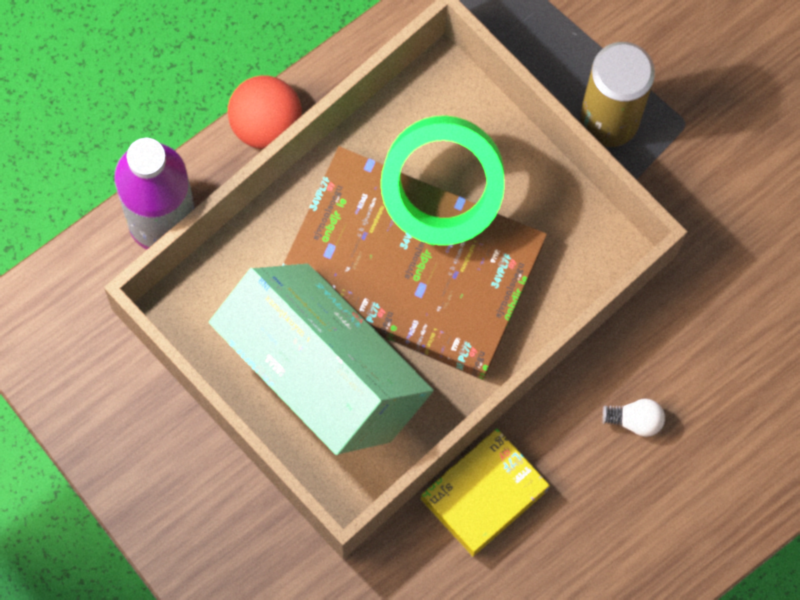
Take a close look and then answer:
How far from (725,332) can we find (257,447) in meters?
0.430

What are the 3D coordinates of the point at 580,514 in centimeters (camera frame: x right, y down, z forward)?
(15.6, 18.5, 225.6)

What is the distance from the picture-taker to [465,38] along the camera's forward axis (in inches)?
91.51

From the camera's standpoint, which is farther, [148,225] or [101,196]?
[101,196]

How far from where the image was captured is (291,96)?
2293 millimetres

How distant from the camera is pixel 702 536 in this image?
225.3 centimetres

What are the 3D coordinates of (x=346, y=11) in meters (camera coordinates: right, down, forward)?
(-0.064, -0.343, 3.112)

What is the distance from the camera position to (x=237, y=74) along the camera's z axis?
3.089 metres

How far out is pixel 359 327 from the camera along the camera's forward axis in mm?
2214

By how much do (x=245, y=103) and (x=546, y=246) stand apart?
29.3 centimetres

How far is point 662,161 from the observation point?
233.9 centimetres

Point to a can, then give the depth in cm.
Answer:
[617, 93], 221.2 cm

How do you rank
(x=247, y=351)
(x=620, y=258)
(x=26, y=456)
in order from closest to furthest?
(x=247, y=351)
(x=620, y=258)
(x=26, y=456)

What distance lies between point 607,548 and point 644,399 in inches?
5.21

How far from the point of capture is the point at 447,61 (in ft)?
7.731

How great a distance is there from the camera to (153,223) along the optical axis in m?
2.221

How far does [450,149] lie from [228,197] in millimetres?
213

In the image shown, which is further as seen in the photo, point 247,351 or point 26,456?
point 26,456
